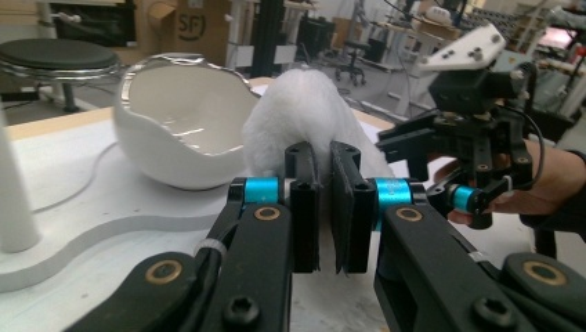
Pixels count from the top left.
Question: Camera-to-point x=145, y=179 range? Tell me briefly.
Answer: I'd estimate 28 centimeters.

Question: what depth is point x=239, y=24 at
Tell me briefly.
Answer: 211 centimeters from the camera.

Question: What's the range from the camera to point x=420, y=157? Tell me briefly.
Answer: Maybe 25 centimeters.

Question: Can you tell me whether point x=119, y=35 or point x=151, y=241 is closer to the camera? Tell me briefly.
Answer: Point x=151, y=241 is closer.

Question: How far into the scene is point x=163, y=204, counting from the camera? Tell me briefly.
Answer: Somewhere near 26 centimeters.

